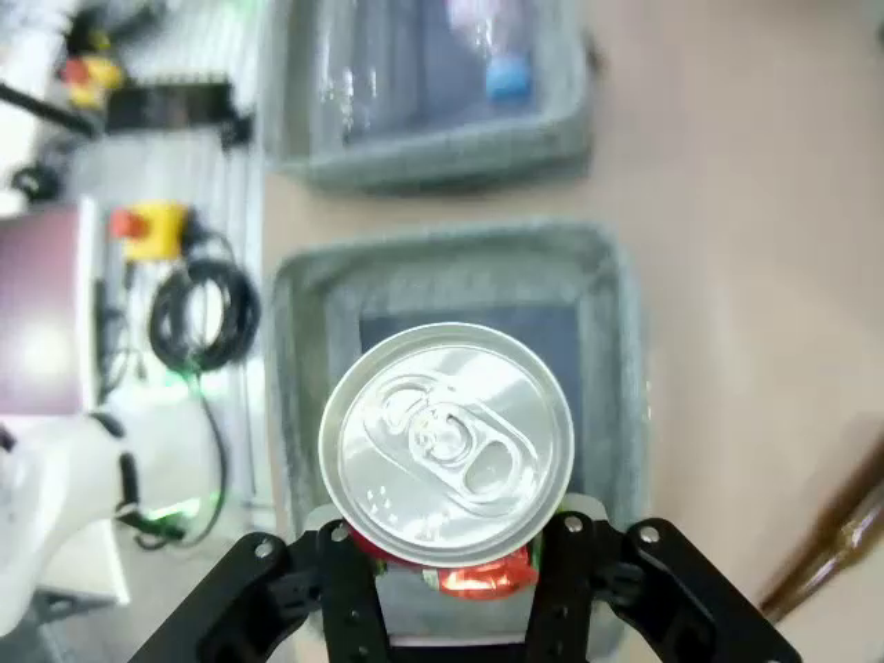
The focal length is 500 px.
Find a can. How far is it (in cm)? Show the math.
Position in the image: (446, 428)
Opposite edges: (319, 446), (573, 446)
Apparent size = 573 − 319 = 254 px
Physical size ≈ 5.3 cm
Depth = focal length × physical size / apparent size = 500 × 5.3 / 254 = 10.4 cm
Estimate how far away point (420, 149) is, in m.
0.281
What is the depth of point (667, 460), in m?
0.327
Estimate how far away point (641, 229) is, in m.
0.334
